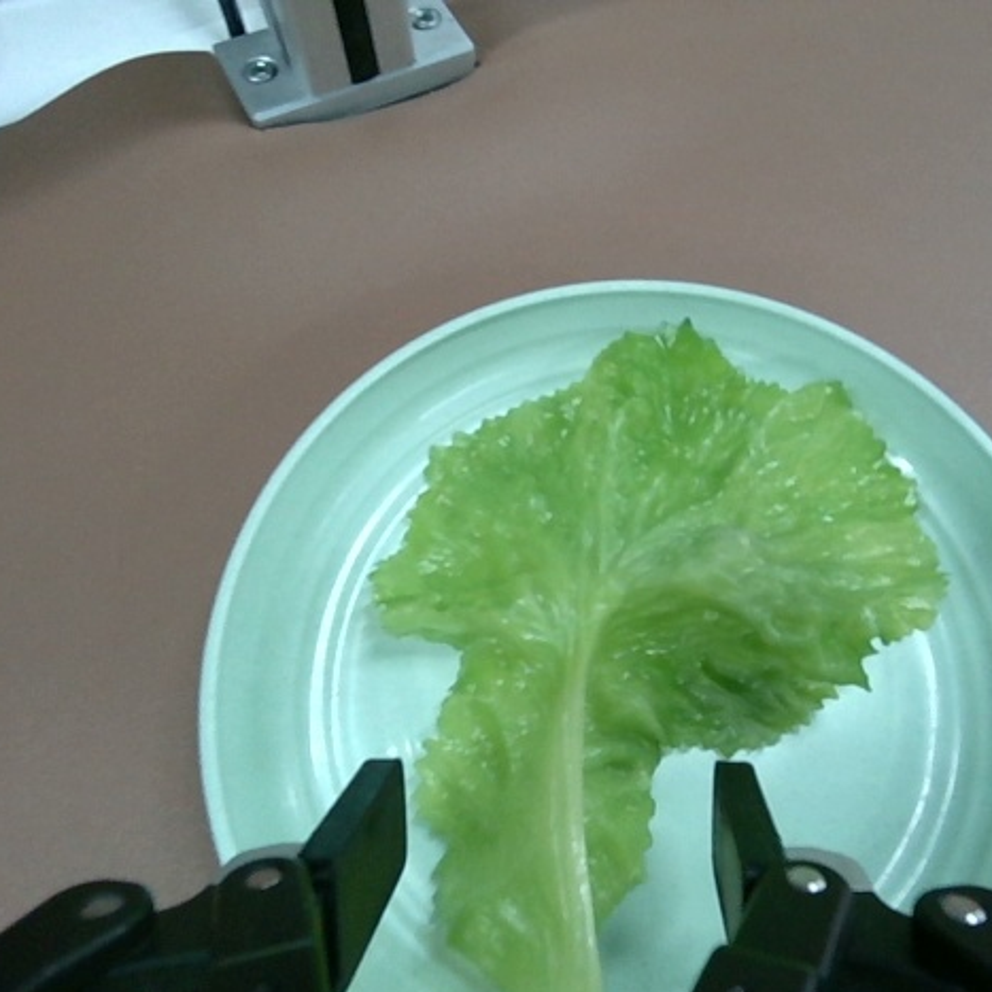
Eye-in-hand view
- what move, relative to the hand itself, reaches the lettuce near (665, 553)
- 0.023m to the right, 0.054m up and 0.018m forward, relative to the hand.
